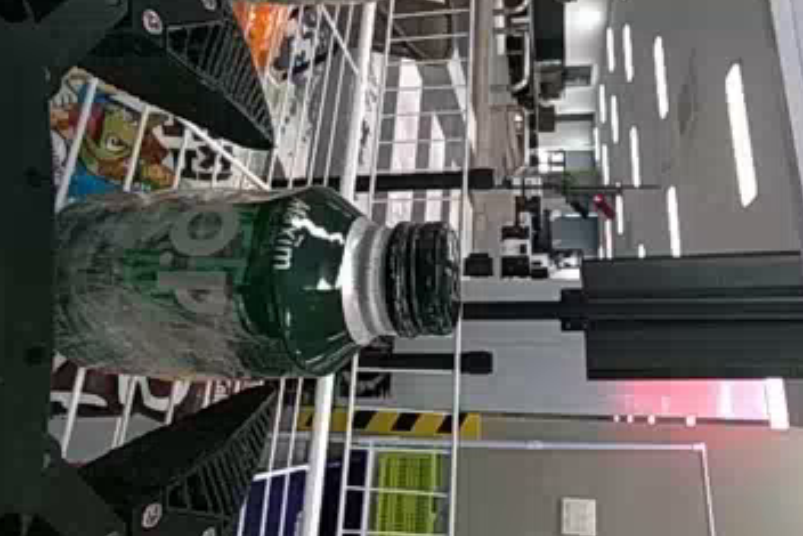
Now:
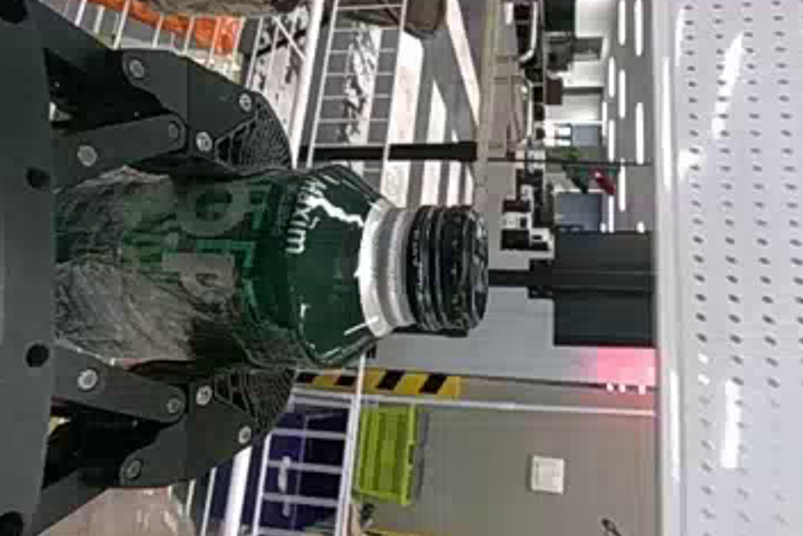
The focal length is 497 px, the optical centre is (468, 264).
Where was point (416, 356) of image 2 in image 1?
[436, 394]
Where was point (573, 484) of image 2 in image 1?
[606, 527]
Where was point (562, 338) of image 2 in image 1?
[597, 372]
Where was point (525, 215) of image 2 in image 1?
[524, 241]
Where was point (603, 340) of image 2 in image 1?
[641, 373]
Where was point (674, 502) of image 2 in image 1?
out of view
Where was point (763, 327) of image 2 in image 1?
out of view
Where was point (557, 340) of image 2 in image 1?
[591, 375]
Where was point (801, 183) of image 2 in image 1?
out of view
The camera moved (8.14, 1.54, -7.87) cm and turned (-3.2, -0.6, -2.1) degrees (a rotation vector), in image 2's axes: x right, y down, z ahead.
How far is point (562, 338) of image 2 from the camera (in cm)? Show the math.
In image 1: (597, 372)
Lens distortion: small
Without the rotation = (597, 372) rotated by (3.2, 0.6, 2.1) degrees = (598, 348)
Parallax in x = 598 - 562 = 36 px
Pixels from centre = 598 - 468 = 130 px
Depth = (focal length * move right - pixels from centre * move ahead) / parallax = (497 * 8.14 - 130 * (-7.87)) / 36 = (4045.58 - (-1023.1)) / 36 = 5068.68 / 36 = 140.8 cm
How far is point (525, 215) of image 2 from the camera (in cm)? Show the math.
In image 1: (524, 241)
Lens distortion: small
Without the rotation = (524, 241) rotated by (3.2, 0.6, 2.1) degrees = (531, 215)
Parallax in x = 531 - 525 = 6 px, too small to triangulate
Depth: about 857.5 cm
